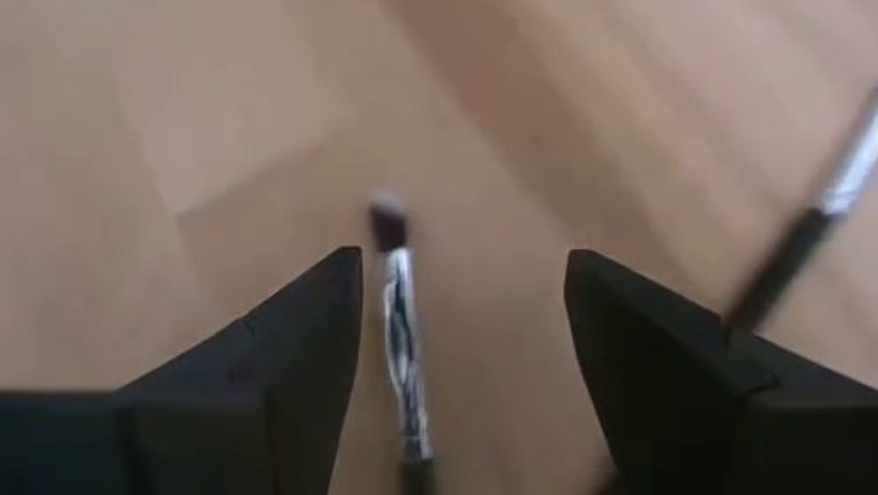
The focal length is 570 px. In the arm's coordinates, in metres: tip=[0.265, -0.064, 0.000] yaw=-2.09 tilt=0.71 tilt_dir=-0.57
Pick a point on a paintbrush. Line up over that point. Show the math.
Paintbrush: at (401, 333)
Going straight down, the gripper lands at: (466, 303)
Offset right in the image: about -0.014 m
Offset up in the image: about -0.007 m
Image right, in the arm's axes = (cos(yaw), sin(yaw)) = (cos(-2.09), sin(-2.09)) = (-0.496, -0.868)
Image up, in the arm's axes = (-sin(yaw), cos(yaw)) = (0.868, -0.496)
Move = offset right * image right + offset up * image up = -0.014 * (-0.496, -0.868) + (-0.007) * (0.868, -0.496) = (0.001, 0.016) m
Target = tip + move = (0.265, -0.064) + (0.001, 0.016) = (0.266, -0.048) m
Distance to move = sqrt(0.001^2 + 0.016^2) = 0.016 m
Lined up before moving (within 0.02 m)? 0.016 < 0.02, so yes
